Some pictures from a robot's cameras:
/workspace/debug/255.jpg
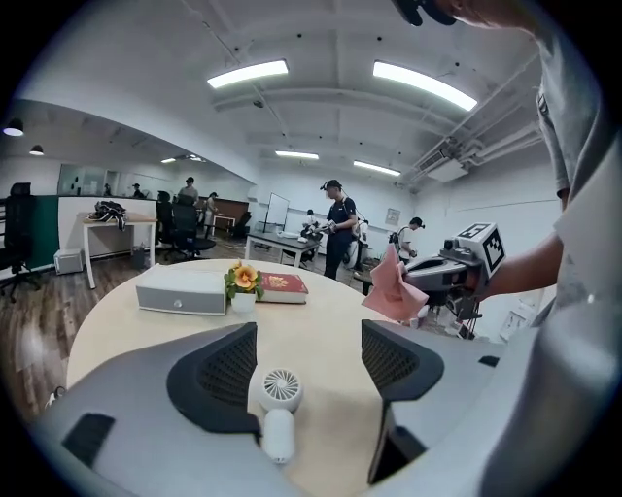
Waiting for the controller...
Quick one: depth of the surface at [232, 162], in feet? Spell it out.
twelve feet
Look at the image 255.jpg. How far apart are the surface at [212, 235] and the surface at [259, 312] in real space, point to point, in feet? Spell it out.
seventeen feet
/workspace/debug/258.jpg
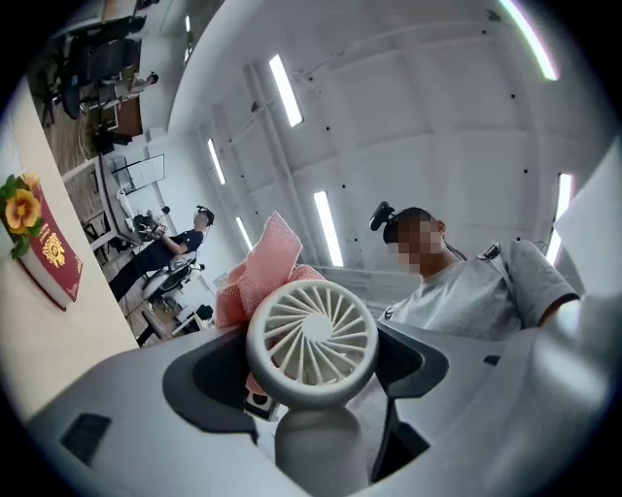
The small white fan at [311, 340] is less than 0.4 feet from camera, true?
yes
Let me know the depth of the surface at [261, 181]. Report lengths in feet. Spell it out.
eleven feet
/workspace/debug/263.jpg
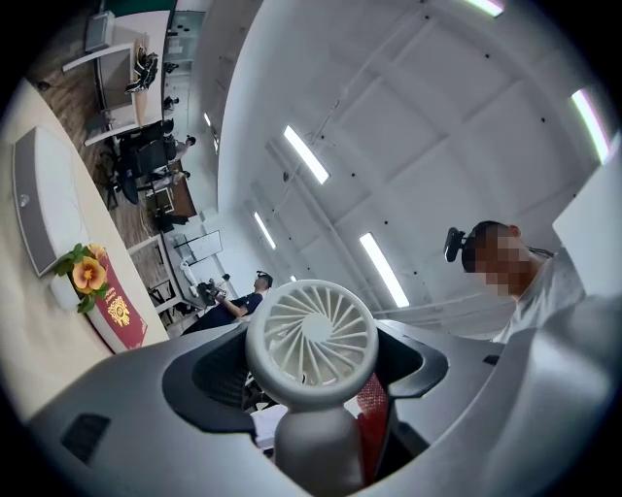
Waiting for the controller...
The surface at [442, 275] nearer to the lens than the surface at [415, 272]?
yes
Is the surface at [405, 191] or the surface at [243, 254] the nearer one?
the surface at [405, 191]
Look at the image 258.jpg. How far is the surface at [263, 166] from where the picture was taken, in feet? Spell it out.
ten feet
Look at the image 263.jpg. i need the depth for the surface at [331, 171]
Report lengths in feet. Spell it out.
nine feet
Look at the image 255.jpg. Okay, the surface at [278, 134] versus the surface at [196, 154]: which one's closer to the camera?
the surface at [196, 154]
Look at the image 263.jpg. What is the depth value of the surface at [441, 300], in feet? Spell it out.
seven feet
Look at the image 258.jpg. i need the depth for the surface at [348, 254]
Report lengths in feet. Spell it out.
eleven feet
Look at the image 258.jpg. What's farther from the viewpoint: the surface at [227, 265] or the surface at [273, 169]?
the surface at [227, 265]
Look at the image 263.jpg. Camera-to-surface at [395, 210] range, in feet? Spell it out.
eight feet
